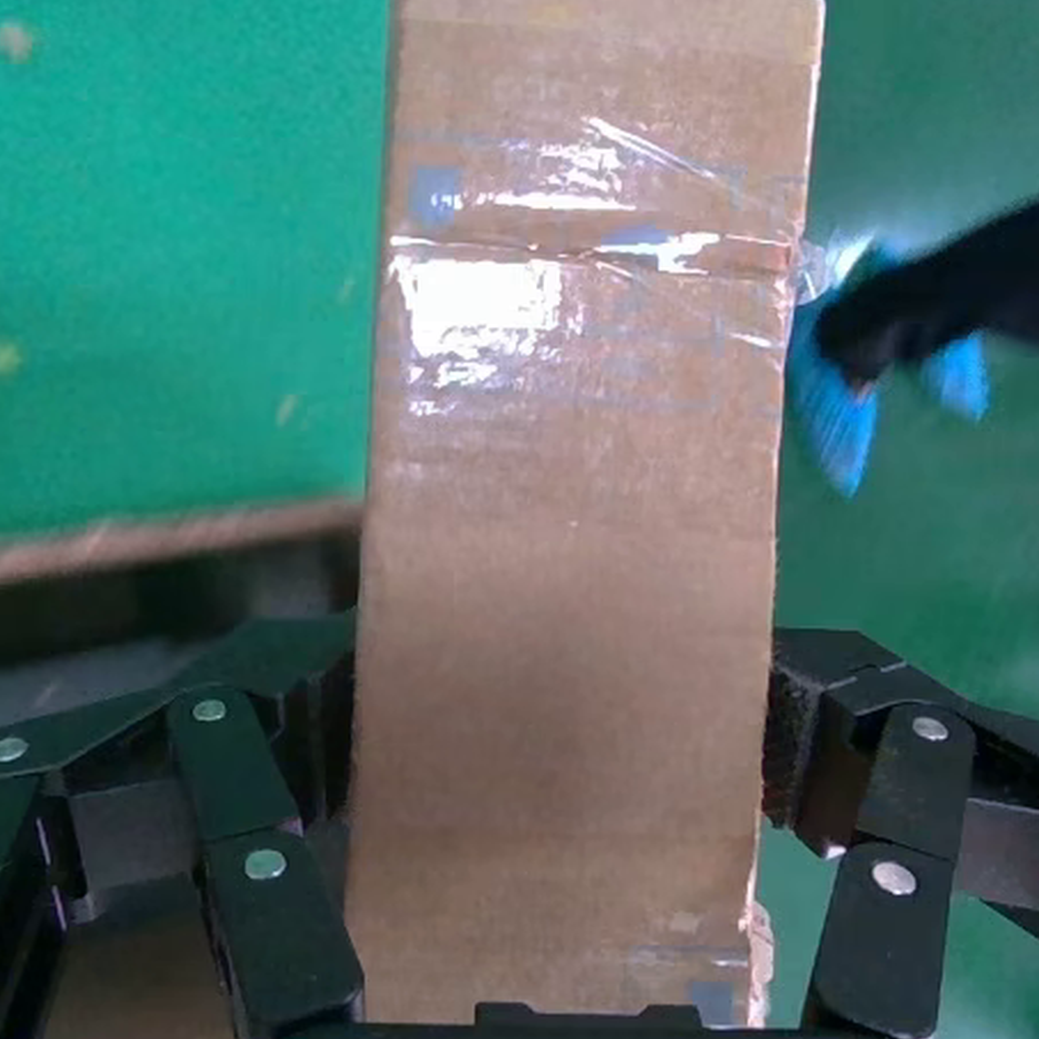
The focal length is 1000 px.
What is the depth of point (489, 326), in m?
0.118
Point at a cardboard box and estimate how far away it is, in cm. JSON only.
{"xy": [597, 106], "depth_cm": 11.7}
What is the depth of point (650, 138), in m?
0.118
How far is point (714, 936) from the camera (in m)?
0.125
